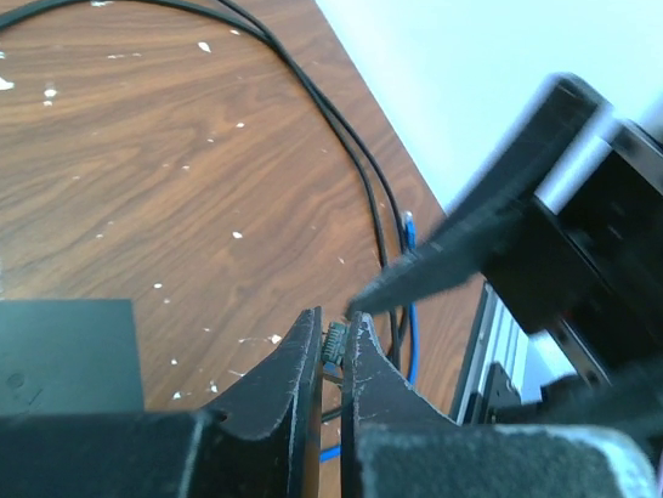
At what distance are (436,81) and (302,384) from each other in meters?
0.66

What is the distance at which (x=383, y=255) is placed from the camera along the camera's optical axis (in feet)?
1.67

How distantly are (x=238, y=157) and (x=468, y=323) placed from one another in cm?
37.7

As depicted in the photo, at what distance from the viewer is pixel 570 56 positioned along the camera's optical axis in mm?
589

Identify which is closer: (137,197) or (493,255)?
(493,255)

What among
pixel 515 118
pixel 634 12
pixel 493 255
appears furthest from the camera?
pixel 515 118

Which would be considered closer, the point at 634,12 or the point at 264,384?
the point at 264,384

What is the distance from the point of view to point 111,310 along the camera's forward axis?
0.814 ft

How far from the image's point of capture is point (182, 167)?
1.153 ft

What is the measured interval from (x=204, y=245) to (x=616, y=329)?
0.26 metres

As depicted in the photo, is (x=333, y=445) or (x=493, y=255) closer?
(x=493, y=255)

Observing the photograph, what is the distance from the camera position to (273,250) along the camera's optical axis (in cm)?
39.0

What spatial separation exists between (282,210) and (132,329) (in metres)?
0.19

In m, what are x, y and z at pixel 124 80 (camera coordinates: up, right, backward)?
(0.119, -0.146, -0.340)

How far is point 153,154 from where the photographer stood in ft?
1.10

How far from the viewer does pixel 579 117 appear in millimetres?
156

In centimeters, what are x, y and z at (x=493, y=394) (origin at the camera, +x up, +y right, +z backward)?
(-17.9, 20.0, -57.4)

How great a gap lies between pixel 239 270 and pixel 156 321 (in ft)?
0.26

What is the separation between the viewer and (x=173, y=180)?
0.34 meters

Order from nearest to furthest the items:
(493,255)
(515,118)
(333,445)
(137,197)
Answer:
(493,255), (137,197), (333,445), (515,118)

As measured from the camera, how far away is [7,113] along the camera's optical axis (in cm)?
27.1

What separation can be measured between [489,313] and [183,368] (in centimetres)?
50.1

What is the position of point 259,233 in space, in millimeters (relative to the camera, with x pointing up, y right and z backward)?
(12, -58, -385)
